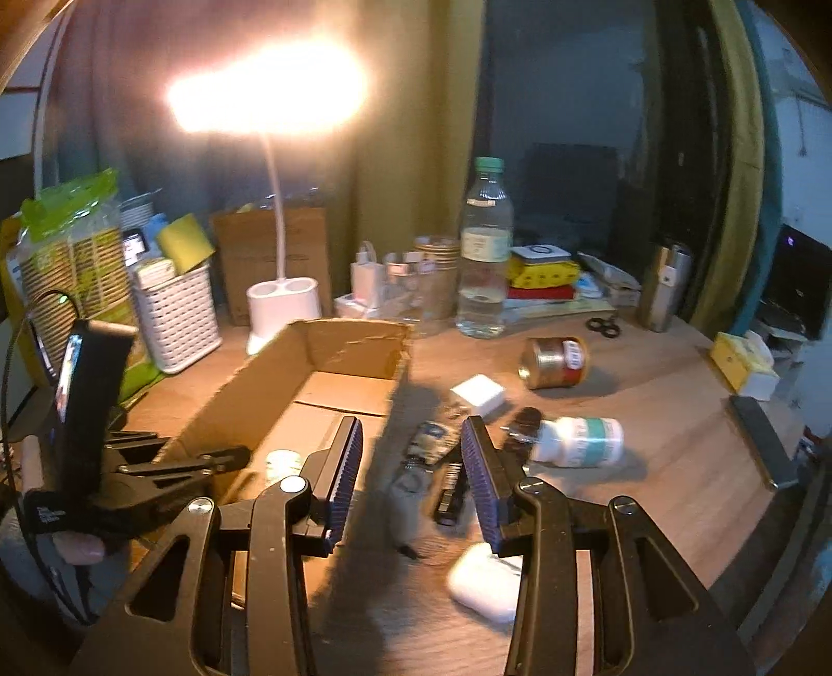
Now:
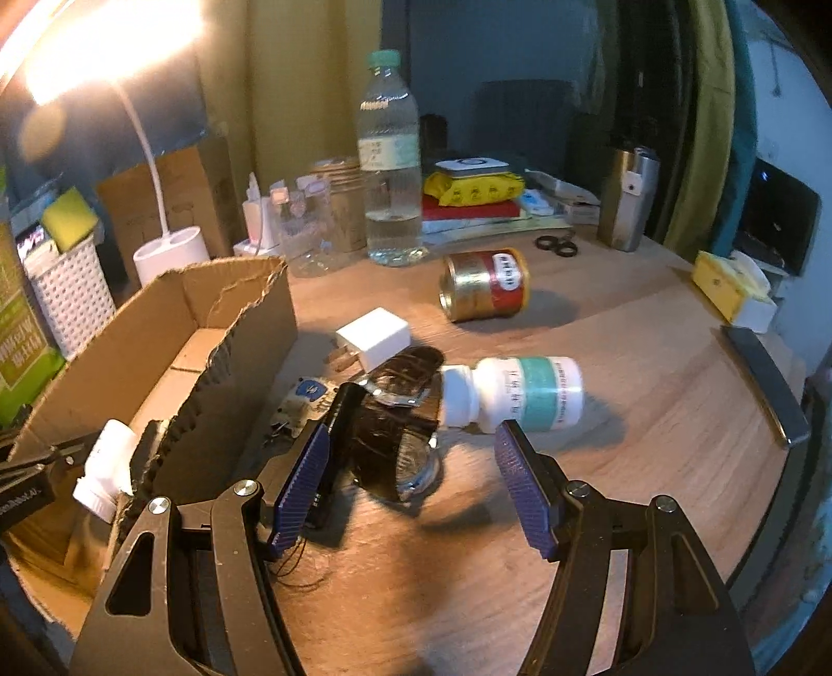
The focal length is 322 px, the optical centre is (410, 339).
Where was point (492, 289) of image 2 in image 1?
[562, 367]
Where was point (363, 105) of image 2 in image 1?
[469, 201]
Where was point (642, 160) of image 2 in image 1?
[677, 256]
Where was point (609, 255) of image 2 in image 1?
[645, 336]
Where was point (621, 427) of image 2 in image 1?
[645, 468]
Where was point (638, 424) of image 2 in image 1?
[657, 466]
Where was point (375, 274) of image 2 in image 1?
[464, 344]
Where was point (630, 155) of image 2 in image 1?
[668, 251]
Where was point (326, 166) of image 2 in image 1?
[429, 245]
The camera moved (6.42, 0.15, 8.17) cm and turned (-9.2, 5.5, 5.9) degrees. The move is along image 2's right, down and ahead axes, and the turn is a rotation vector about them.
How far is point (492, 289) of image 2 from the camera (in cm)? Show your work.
Same point in image 1: (562, 367)
Lens distortion: too large to triangulate
Estimated depth ≈ 23.2 cm
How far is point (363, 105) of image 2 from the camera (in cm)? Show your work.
Same point in image 1: (469, 201)
Lens distortion: too large to triangulate
Estimated depth ≈ 24.9 cm
